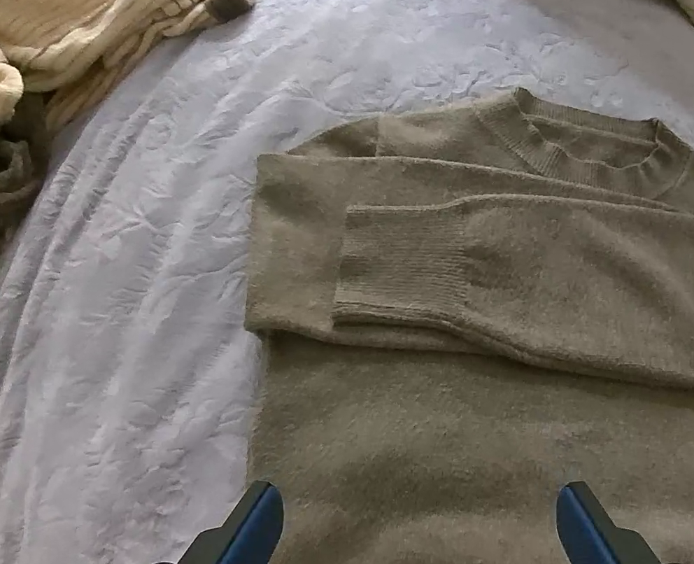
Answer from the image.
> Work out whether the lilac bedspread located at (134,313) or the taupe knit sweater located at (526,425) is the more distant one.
The lilac bedspread
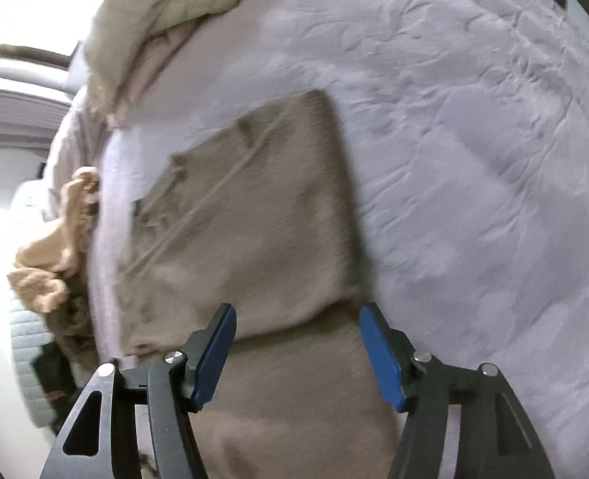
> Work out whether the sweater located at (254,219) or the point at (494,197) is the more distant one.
The sweater located at (254,219)
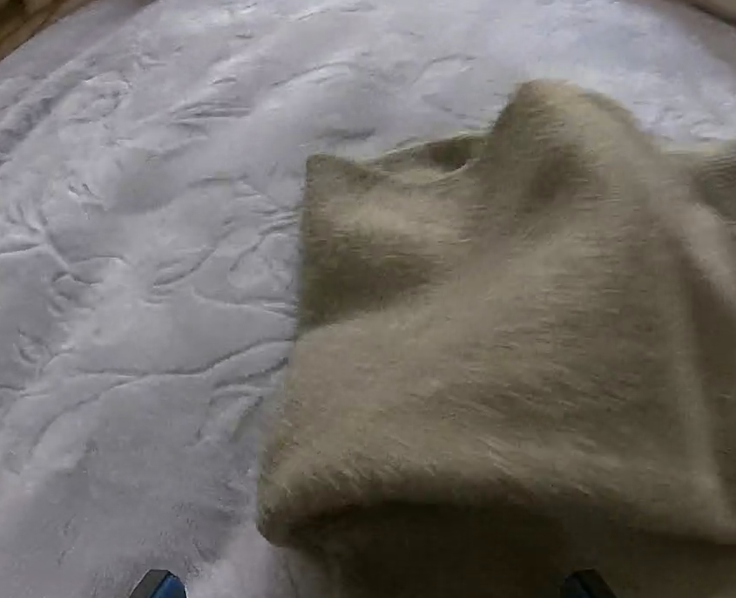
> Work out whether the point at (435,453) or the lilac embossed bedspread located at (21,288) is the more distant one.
The lilac embossed bedspread located at (21,288)
